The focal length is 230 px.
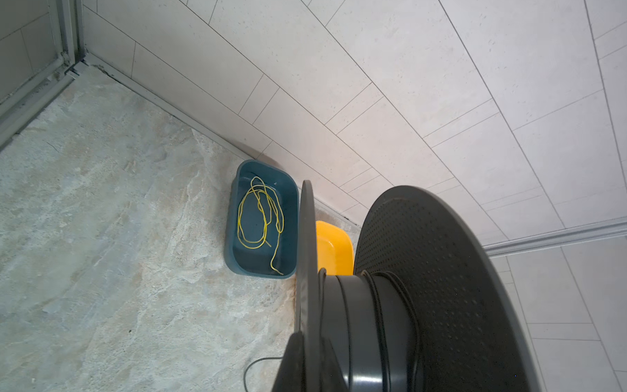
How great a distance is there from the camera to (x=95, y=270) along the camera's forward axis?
335mm

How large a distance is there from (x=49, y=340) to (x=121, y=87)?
1.378 feet

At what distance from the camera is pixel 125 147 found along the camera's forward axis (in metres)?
0.425

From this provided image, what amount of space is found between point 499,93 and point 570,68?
3.41 inches

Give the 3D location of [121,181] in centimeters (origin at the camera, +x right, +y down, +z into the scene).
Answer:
(-34.2, -2.4, 40.1)

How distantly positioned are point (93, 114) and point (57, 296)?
291mm

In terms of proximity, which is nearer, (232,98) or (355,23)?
(355,23)

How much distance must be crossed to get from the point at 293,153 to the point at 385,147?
23.0 centimetres

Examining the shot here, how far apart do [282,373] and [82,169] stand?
48.9 cm

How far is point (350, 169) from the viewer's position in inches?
25.23

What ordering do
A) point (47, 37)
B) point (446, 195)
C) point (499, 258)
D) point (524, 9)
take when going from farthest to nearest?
point (499, 258)
point (446, 195)
point (47, 37)
point (524, 9)

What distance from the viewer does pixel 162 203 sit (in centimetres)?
43.2

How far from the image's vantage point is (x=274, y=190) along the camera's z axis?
1.904ft

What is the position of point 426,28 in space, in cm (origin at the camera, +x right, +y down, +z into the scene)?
(17.1, -23.7, 38.0)

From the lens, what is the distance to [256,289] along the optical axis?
19.33 inches

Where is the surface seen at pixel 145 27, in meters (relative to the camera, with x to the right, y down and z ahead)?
(-0.299, -0.279, 0.419)

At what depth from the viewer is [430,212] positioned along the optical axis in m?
0.116

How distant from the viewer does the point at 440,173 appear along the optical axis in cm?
61.1

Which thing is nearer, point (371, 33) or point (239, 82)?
point (371, 33)

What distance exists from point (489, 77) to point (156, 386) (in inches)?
28.23

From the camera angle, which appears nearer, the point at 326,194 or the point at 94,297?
the point at 94,297

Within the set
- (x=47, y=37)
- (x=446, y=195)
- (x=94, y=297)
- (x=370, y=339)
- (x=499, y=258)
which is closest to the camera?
(x=370, y=339)

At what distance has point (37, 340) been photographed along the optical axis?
0.273 meters
